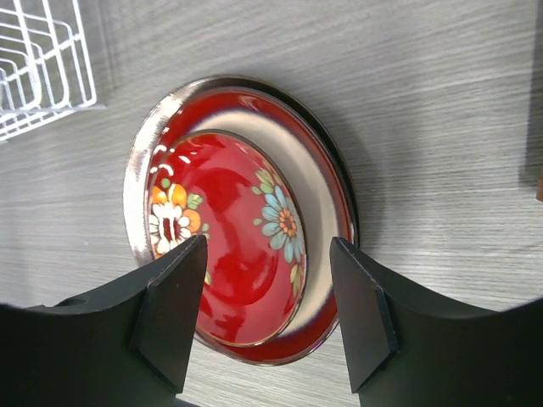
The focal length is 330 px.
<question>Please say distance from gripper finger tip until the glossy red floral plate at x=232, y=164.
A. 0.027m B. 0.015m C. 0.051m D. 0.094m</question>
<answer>D</answer>
